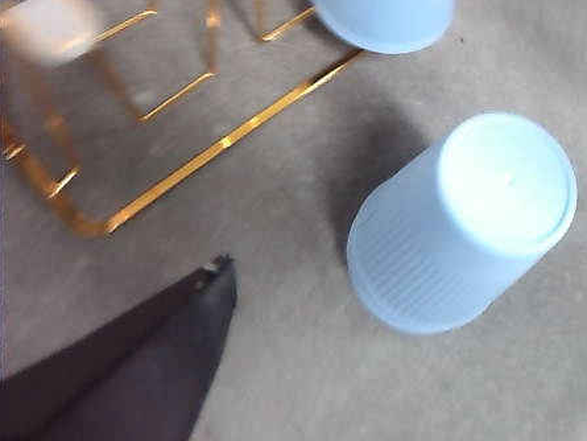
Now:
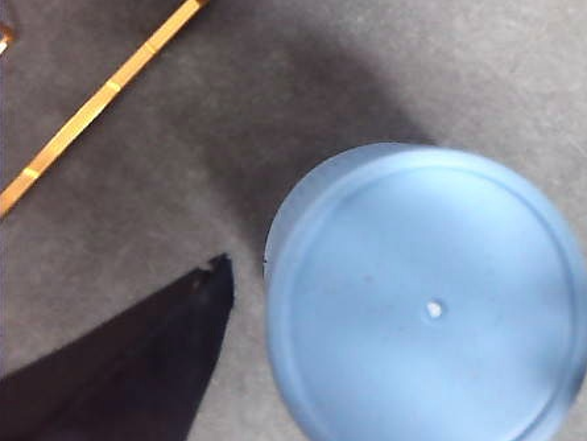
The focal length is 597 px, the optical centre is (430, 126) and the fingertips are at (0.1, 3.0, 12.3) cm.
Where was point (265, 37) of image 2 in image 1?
[361, 103]
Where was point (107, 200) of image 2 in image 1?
[247, 182]
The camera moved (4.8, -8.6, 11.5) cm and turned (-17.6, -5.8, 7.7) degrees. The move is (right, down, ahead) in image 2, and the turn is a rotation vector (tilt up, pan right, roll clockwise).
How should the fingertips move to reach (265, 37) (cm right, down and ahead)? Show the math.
Match in image 1: (361, 103)
Lens distortion: small
Corrected for the turn = (361, 103) rotated by (17.6, 5.8, -7.7) degrees = (404, -82)
Disparity in x = 404 - 265 = 139 px
Pixels from centre = 404 - 430 = -26 px
Depth = (focal length * move right - pixels from centre * move ahead) / disparity = (597 * 4.8 - (-26) * 11.5) / 139 = (2865.6 - (-299)) / 139 = 3164.6 / 139 = 22.8 cm
Right of the camera = (x - centre x) * depth / focal length = (265 - 430) * 22.8 / 597 = -6.3 cm
Down from the camera = (y - centre y) * depth / focal length = (37 - 126) * 22.8 / 597 = -3.4 cm
Offset = (right, down, depth) - fingertips = (-6.3, -3.4, 22.8) - (0.1, 3.0, 12.3) = (-6.4, -6.4, 10.5) cm
Is that point where the fingertips would close? no
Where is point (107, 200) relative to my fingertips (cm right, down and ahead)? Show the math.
Match in image 1: (247, 182)
Lens distortion: small
Corrected for the turn = (247, 182) rotated by (17.6, 5.8, -7.7) degrees = (306, 18)
Disparity in x = 306 - 107 = 199 px
Pixels from centre = 306 - 430 = -124 px
Depth = (focal length * move right - pixels from centre * move ahead) / disparity = (597 * 4.8 - (-124) * 11.5) / 199 = (2865.6 - (-1426)) / 199 = 4291.6 / 199 = 21.6 cm
Right of the camera = (x - centre x) * depth / focal length = (107 - 430) * 21.6 / 597 = -11.7 cm
Down from the camera = (y - centre y) * depth / focal length = (200 - 126) * 21.6 / 597 = 2.7 cm
Offset = (right, down, depth) - fingertips = (-11.7, 2.7, 21.6) - (0.1, 3.0, 12.3) = (-11.8, -0.3, 9.3) cm
Is that point where the fingertips would close? no
